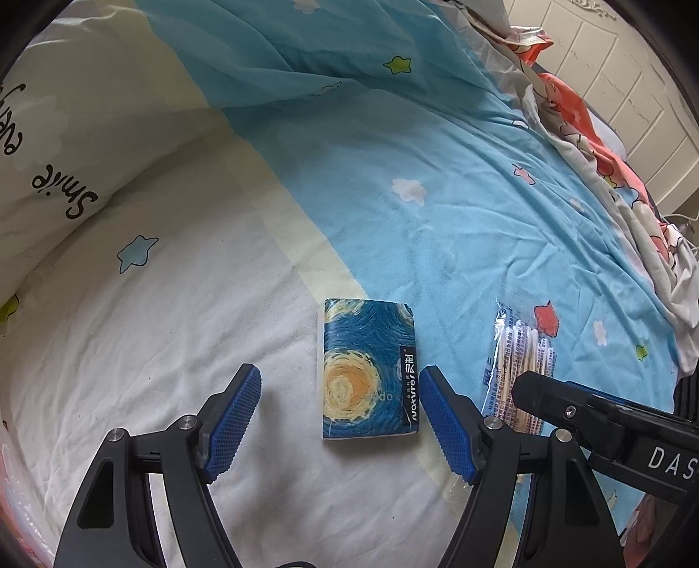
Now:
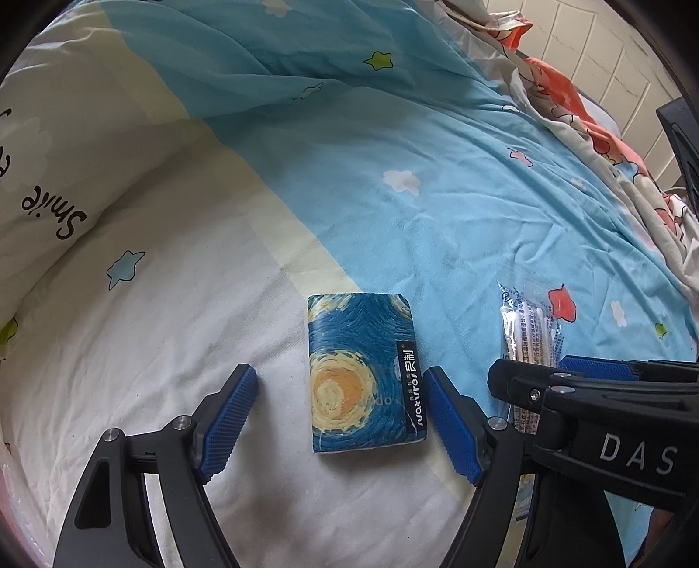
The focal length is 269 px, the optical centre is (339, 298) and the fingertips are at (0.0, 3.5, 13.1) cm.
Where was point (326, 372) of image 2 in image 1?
[339, 368]
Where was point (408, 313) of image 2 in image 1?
[411, 321]
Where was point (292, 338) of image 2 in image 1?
[301, 332]
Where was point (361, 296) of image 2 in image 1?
[372, 303]
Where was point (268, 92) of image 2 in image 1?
[286, 88]
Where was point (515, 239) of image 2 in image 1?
[509, 255]
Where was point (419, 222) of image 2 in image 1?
[423, 233]
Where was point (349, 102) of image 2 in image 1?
[364, 105]
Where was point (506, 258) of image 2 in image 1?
[499, 272]
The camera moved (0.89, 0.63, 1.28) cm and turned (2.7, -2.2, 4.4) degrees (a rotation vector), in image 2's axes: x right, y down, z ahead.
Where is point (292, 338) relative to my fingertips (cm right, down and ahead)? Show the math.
Match in image 1: (301, 332)
Lens distortion: small
Without the rotation = (301, 332) rotated by (-2.7, 2.2, -4.4) degrees = (314, 347)
Parallax in x = 314 - 292 = 22 px
Pixels from centre = 314 - 339 = -25 px
Depth = (focal length · move right - pixels from centre · move ahead) / parallax = (269 · 0.89 - (-25) · 1.28) / 22 = (239.41 - (-32)) / 22 = 271.41 / 22 = 12.3 cm
Right of the camera = (x - centre x) · depth / focal length = (292 - 339) · 12.3 / 269 = -2.1 cm
Down from the camera = (y - centre y) · depth / focal length = (338 - 298) · 12.3 / 269 = 1.8 cm
From the fingertips = (right, down, depth) - fingertips = (-2.1, 1.8, 12.3) - (0.0, 3.5, 13.1) = (-2.1, -1.7, -0.8) cm
Between the fingers? maybe
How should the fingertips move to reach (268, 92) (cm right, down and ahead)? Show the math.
Match in image 1: (286, 88)
Lens distortion: too large to triangulate
Depth by eye ≈ 16.4 cm
Right of the camera ≈ -5.7 cm
Down from the camera ≈ -16.7 cm
From the fingertips = (right, down, depth) - fingertips = (-5.7, -16.7, 16.4) - (0.0, 3.5, 13.1) = (-5.7, -20.2, 3.3) cm
Between the fingers? no
